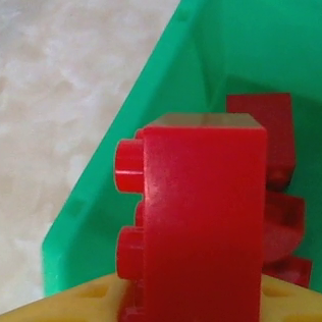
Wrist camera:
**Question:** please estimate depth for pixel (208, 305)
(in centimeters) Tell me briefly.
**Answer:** I'd estimate 6.3 cm.

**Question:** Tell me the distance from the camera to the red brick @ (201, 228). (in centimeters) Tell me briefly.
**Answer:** 6.2 cm from the camera.

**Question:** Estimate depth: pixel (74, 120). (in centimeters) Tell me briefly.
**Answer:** 25.0 cm.

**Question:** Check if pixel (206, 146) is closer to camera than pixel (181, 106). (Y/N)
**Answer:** Y

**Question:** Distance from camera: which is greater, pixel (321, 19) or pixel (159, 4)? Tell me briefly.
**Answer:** Pixel (159, 4) lies farther out.

